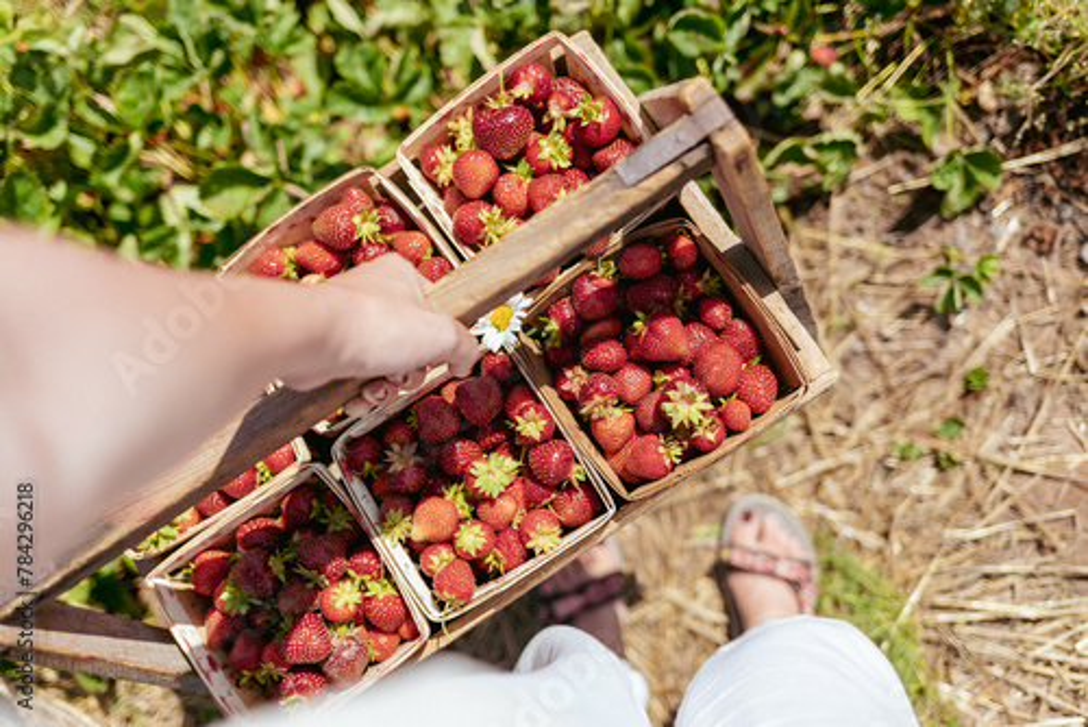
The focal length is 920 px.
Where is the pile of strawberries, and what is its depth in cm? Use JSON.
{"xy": [473, 479], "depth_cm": 54.0}
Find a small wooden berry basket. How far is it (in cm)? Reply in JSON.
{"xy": [749, 312], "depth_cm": 54.6}
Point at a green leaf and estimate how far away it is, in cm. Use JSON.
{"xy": [231, 190], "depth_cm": 67.1}
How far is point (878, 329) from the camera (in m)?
0.728
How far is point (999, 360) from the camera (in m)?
0.718
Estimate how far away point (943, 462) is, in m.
0.716
